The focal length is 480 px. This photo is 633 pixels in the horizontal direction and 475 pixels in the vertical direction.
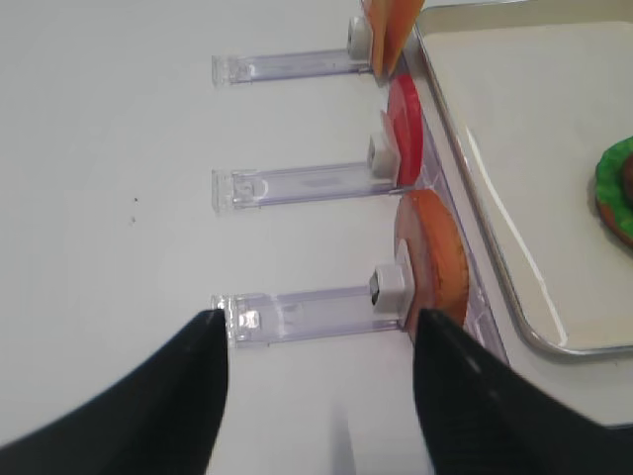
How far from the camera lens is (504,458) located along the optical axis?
0.223 feet

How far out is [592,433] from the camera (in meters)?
0.068

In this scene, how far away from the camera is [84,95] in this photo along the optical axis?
1.516 feet

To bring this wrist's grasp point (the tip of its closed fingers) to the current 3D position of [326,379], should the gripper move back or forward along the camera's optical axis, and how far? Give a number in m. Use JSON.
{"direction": "forward", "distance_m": 0.187}

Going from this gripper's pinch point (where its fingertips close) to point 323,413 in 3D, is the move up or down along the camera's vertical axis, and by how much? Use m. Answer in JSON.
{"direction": "down", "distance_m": 0.092}

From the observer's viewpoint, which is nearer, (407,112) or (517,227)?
(407,112)

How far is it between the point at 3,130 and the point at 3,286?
16.5 centimetres

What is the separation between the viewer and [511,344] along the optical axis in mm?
320

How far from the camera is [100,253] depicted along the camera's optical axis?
1.190 ft

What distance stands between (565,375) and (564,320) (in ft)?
0.127

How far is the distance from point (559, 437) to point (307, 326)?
269 mm

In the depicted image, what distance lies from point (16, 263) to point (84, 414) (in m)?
0.341

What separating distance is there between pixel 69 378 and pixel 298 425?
0.149 m

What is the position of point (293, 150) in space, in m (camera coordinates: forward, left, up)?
(0.418, 0.021, 0.056)

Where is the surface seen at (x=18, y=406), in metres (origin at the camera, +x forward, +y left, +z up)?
(0.302, 0.185, -0.118)

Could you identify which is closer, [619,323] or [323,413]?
[323,413]

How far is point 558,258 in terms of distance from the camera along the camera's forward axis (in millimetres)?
356

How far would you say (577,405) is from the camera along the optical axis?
29.9cm

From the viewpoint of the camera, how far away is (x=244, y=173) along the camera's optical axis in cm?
40.4

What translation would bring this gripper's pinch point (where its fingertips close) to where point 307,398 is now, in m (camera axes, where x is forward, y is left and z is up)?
(0.181, 0.008, -0.085)

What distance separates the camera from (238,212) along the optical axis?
382 millimetres

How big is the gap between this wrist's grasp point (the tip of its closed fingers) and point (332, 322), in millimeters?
213

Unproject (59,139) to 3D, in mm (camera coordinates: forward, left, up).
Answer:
(430, 227, 68)

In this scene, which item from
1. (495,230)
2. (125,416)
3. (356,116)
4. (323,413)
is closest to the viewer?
(125,416)

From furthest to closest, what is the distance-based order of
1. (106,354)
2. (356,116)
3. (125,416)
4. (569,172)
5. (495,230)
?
(356,116) > (569,172) > (495,230) > (106,354) > (125,416)

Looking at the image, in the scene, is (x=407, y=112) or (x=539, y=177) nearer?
(x=407, y=112)

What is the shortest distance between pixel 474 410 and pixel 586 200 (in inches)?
14.01
